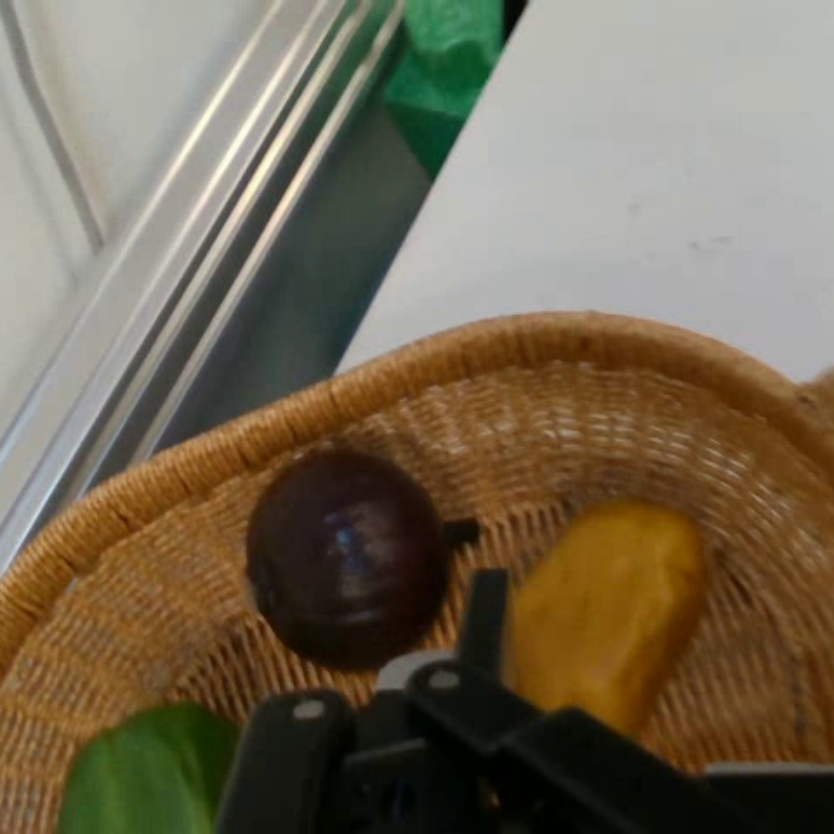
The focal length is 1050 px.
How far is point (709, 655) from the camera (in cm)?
37.7
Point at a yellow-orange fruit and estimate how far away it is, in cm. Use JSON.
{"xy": [605, 608], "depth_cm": 34.2}
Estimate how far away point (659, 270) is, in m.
0.474
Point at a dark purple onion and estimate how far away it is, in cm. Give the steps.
Pixel: (348, 556)
Edges: (271, 484), (422, 635)
Apparent size = √((422 - 271)² + (635 - 484)²) = 214 px
Actual size ≈ 7.6 cm
Depth = focal length · actual size / apparent size = 1050 · 7.6 / 214 = 37.3 cm
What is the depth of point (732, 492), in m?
0.387
